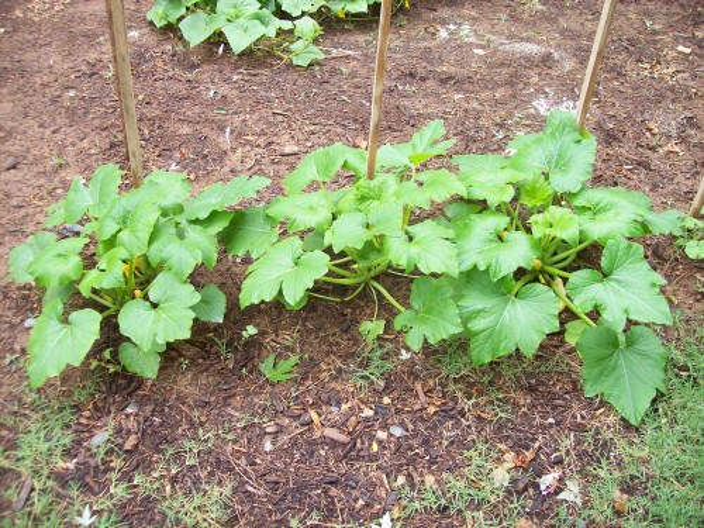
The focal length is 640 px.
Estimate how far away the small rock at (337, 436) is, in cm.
256.6
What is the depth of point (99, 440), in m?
2.511
